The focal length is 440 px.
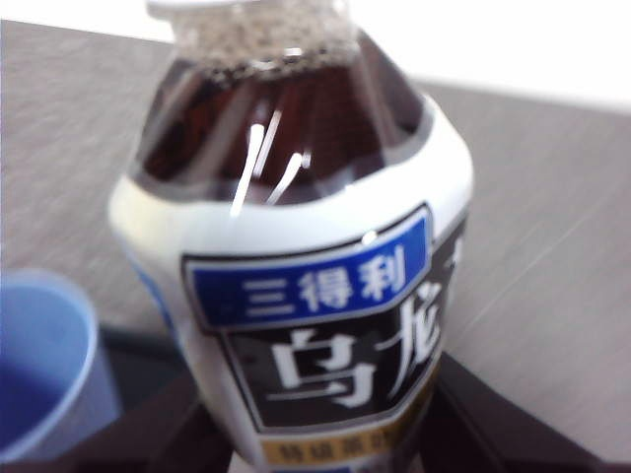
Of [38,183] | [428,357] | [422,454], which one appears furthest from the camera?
[38,183]

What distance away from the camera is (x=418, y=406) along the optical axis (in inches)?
3.31

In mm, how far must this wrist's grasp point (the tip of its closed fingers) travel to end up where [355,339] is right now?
58

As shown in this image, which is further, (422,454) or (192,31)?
(422,454)

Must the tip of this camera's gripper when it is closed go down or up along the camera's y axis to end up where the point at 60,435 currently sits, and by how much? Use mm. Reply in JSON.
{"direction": "down", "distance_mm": 40}

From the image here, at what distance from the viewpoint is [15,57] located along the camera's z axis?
0.551m

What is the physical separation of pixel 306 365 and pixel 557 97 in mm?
602

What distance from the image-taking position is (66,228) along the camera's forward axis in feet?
1.181

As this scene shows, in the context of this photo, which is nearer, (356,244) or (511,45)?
(356,244)

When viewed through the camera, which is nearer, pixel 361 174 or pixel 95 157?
pixel 361 174

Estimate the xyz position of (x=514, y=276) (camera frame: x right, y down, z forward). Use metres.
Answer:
(0.154, 0.034, 0.361)

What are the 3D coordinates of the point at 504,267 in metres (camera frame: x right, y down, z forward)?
(0.149, 0.027, 0.367)

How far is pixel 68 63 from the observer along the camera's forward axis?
1.804 ft

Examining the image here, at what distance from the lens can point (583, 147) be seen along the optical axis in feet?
1.648

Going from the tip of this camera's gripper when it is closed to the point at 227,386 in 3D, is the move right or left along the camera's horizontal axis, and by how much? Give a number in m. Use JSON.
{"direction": "left", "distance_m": 0.017}

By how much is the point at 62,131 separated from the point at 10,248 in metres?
0.162

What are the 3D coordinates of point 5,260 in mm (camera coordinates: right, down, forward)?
(-237, 19, 332)

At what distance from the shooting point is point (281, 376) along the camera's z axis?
70 millimetres

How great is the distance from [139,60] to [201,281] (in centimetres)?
59.9

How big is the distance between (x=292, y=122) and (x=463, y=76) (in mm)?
556

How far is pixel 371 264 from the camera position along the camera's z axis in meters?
0.062

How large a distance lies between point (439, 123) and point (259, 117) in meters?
0.030

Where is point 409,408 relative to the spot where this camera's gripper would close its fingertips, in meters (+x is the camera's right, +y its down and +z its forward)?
(0.015, 0.002, -0.043)

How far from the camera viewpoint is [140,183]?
2.64 inches

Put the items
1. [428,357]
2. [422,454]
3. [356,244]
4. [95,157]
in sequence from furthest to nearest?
[95,157], [422,454], [428,357], [356,244]

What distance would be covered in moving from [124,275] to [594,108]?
57.1 centimetres

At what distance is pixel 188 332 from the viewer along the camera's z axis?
6.9 centimetres
